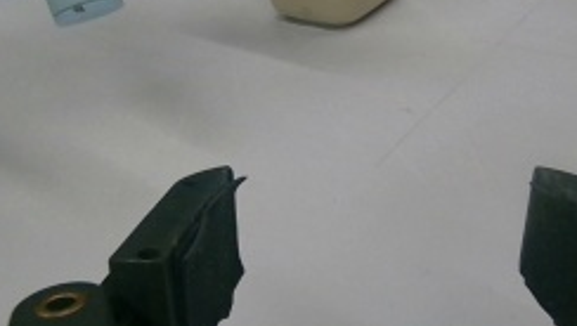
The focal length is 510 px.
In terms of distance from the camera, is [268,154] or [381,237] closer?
[381,237]

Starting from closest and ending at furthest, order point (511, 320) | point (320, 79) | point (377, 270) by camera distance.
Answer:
point (511, 320)
point (377, 270)
point (320, 79)

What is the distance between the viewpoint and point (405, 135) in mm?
253

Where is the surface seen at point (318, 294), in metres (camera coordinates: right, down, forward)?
(0.011, 0.049, 0.189)

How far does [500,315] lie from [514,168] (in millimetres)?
78

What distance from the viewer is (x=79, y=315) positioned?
69 mm

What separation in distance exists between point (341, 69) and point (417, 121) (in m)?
0.075

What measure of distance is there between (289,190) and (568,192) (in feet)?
0.525

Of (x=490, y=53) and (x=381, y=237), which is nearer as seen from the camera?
(x=381, y=237)

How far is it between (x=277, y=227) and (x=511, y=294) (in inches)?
3.86

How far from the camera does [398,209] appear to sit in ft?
0.705

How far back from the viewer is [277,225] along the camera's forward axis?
8.72 inches

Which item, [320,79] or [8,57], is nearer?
[320,79]

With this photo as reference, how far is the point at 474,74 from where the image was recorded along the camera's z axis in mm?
285

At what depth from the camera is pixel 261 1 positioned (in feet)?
1.413

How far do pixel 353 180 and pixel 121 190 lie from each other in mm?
116

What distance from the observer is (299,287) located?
19.3cm

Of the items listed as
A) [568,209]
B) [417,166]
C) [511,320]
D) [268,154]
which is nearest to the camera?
[568,209]

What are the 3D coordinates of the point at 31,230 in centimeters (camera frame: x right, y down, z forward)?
(-12.0, 3.2, 25.3)

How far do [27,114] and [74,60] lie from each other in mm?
74

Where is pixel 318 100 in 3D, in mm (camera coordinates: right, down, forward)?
(18, -35, 295)

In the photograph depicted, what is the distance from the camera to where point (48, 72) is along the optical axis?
394 millimetres

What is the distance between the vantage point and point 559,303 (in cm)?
8.7
